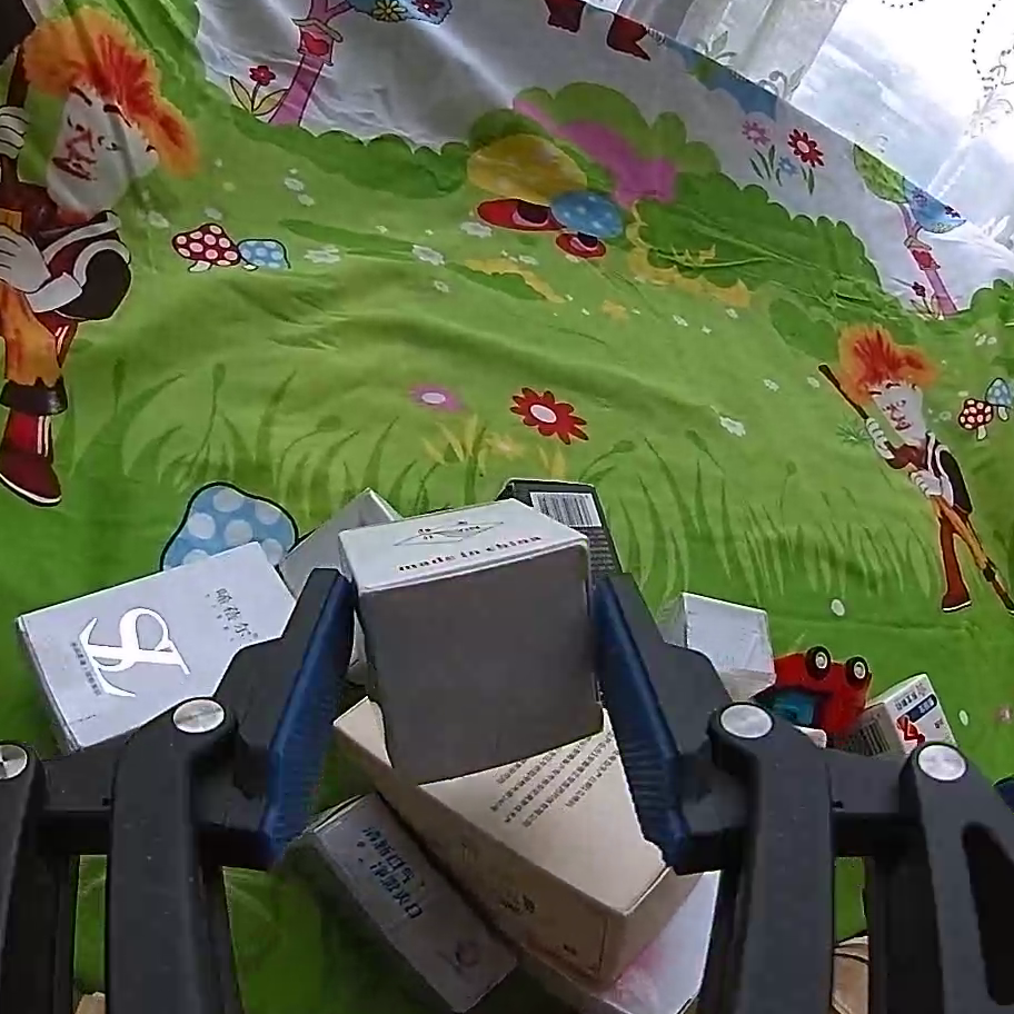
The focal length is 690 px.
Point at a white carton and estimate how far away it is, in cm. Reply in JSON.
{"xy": [470, 599], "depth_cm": 10.7}
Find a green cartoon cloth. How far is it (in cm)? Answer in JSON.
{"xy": [298, 218], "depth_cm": 38.0}
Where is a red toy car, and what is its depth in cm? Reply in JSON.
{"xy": [823, 695], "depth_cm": 24.8}
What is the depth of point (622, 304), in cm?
44.0
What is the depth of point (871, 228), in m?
0.565
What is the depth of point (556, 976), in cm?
14.3
